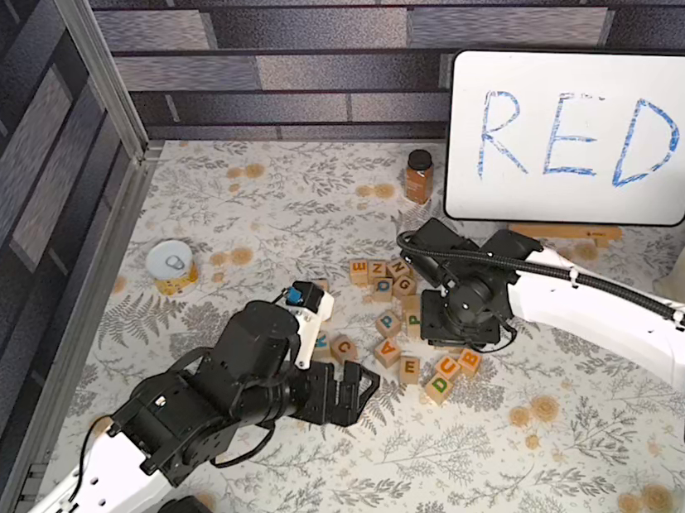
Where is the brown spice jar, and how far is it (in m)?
(419, 173), 1.081 m
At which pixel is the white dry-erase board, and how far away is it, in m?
(533, 136), 0.980 m
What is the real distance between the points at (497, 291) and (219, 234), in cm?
65.7
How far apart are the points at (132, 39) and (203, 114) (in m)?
0.201
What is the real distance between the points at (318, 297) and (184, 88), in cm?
67.2
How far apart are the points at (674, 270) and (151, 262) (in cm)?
86.1
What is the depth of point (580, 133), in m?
0.971
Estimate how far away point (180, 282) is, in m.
0.977
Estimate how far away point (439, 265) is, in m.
0.684
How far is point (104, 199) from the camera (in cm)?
116.0
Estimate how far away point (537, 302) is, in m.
0.568
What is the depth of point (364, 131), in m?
1.261
